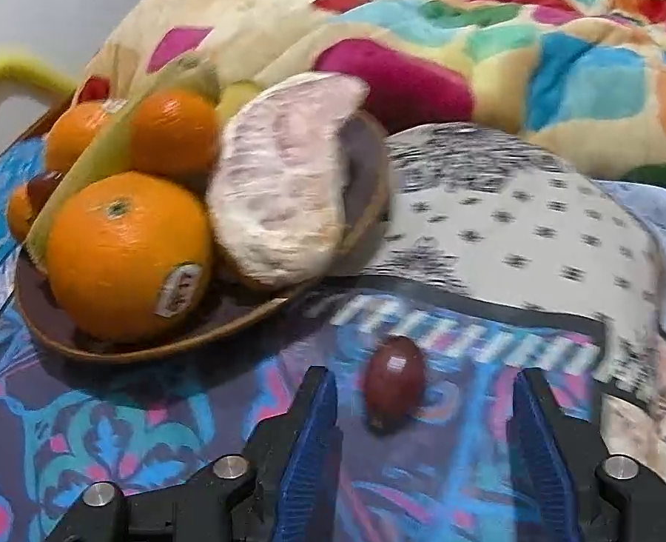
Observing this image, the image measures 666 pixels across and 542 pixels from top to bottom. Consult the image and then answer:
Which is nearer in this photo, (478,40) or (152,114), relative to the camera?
(152,114)

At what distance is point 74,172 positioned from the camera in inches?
6.66

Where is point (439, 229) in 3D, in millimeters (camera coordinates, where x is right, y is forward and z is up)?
(42, 175, 16)

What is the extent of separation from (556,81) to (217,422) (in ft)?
1.351

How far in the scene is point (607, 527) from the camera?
5.7 cm

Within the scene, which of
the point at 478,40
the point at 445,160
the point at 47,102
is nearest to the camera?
the point at 445,160

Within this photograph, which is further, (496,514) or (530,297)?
(530,297)

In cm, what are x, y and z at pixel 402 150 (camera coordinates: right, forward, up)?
(3.4, 22.5, 6.1)

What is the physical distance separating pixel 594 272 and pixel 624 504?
0.374 ft

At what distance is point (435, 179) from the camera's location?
0.663 feet

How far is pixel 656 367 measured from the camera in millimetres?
139

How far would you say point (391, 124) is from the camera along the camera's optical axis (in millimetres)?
377

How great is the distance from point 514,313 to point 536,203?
59 millimetres

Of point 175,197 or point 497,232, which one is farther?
point 497,232

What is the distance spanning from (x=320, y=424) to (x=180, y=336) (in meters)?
0.064

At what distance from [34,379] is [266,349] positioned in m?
0.112

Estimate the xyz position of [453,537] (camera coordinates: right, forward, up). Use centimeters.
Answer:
(2.9, 10.3, -7.0)

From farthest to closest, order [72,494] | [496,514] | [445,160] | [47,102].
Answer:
[47,102] → [445,160] → [72,494] → [496,514]

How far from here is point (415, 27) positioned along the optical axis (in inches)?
17.00

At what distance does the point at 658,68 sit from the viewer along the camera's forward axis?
0.340 meters

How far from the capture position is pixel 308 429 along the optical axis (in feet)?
0.310

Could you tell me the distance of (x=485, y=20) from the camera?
473 millimetres

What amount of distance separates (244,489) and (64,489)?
0.103 metres
